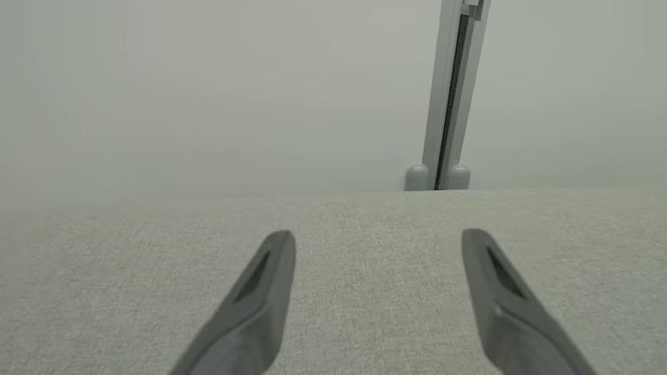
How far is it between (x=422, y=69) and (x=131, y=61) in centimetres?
40.6

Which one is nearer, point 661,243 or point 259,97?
point 661,243

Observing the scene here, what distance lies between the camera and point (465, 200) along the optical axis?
36.7 centimetres

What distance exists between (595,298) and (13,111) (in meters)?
0.748

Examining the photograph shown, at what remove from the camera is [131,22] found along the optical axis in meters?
0.591

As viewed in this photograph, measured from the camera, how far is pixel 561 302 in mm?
237

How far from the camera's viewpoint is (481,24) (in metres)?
0.604

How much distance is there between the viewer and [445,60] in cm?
63.3

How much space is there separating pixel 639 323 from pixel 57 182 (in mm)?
772

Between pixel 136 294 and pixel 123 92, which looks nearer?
pixel 136 294

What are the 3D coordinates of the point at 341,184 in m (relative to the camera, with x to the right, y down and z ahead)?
(0.016, -0.004, 0.720)

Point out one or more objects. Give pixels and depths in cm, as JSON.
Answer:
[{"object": "grey upright post", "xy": [453, 57], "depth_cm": 63.2}]

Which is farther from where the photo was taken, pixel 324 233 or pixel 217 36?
pixel 217 36

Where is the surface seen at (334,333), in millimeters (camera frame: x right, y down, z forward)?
(1, 79, 225)

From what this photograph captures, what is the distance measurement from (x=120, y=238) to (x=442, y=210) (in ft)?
0.807

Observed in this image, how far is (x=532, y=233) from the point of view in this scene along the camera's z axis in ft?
1.008

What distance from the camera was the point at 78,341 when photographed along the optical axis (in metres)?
0.230

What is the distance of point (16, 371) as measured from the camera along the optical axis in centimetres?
21.5
